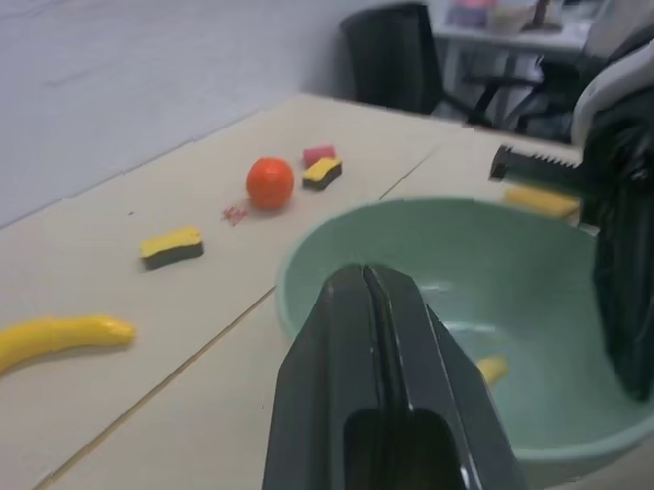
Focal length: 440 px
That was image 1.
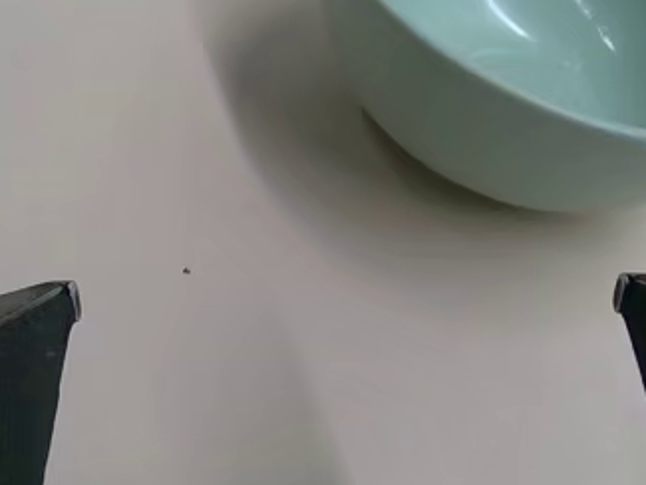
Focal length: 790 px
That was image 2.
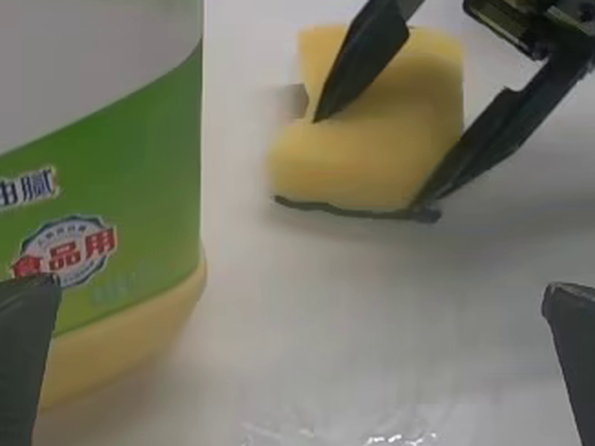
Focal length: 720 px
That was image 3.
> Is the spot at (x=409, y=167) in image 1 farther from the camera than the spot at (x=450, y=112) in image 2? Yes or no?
Yes.
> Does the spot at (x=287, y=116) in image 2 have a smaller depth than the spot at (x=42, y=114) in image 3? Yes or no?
No.
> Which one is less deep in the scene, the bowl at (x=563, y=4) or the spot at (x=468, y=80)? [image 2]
spot at (x=468, y=80)
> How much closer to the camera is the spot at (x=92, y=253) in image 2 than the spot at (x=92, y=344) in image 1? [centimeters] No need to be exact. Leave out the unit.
17
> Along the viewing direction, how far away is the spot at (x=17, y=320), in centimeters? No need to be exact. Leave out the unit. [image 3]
8
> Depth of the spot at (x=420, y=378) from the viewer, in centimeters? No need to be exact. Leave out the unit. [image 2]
19
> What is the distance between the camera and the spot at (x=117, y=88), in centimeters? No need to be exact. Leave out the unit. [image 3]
14
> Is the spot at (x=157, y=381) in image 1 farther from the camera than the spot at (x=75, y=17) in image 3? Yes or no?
Yes.
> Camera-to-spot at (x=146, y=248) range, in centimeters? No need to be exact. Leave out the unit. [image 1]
45
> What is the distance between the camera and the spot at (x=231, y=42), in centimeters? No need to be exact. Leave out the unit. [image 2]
24
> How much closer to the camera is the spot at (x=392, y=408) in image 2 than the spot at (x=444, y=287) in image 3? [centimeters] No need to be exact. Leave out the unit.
7
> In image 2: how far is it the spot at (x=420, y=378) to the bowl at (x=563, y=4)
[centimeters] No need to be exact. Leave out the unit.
14
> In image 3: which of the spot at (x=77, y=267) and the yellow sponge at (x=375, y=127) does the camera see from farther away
yellow sponge at (x=375, y=127)
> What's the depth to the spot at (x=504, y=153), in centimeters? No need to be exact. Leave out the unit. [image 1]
20
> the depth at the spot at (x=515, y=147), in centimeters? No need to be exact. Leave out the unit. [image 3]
27
